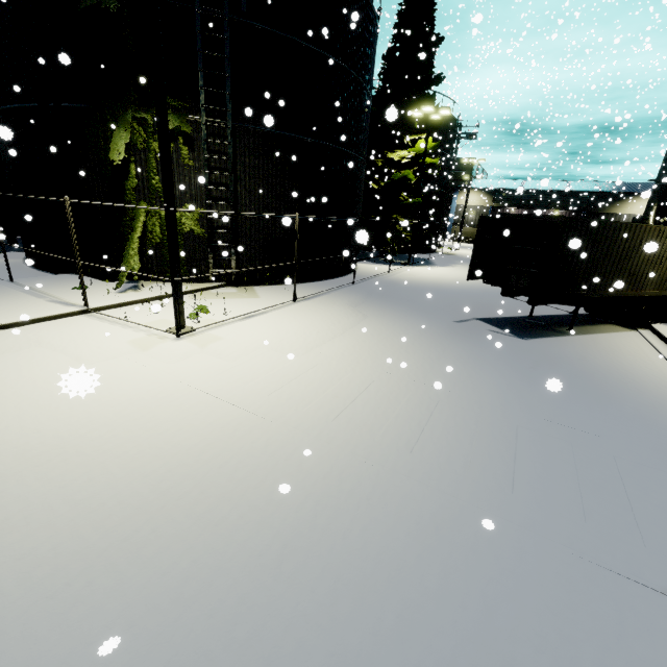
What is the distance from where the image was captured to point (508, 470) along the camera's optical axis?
4.91m

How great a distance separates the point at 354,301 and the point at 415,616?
36.6 feet

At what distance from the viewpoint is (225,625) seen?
2.85 meters

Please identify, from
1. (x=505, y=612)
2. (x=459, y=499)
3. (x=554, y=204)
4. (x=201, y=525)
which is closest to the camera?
(x=505, y=612)

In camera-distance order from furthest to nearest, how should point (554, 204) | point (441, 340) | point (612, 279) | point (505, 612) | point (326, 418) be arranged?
point (554, 204) → point (612, 279) → point (441, 340) → point (326, 418) → point (505, 612)

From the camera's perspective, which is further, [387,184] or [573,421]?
[387,184]

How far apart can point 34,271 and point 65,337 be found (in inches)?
362

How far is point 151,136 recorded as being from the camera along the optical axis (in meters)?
11.6

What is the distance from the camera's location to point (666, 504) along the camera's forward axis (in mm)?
4512

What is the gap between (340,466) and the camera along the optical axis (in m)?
4.73

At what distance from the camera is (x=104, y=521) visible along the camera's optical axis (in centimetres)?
367

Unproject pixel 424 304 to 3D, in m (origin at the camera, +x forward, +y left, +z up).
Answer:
(14.09, -3.85, 1.21)

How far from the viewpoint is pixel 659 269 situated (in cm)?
1188

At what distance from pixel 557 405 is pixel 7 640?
8.34 meters

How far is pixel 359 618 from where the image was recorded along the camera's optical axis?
9.77ft

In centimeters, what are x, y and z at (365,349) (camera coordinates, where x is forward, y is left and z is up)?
(892, -85, -43)

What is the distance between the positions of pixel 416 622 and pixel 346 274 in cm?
1707

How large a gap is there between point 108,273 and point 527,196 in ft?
189

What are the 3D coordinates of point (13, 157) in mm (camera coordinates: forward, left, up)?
(13180, 12665, 6940)

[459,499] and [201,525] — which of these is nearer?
[201,525]

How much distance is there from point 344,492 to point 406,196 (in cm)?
2434

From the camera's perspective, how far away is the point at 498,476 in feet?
15.6
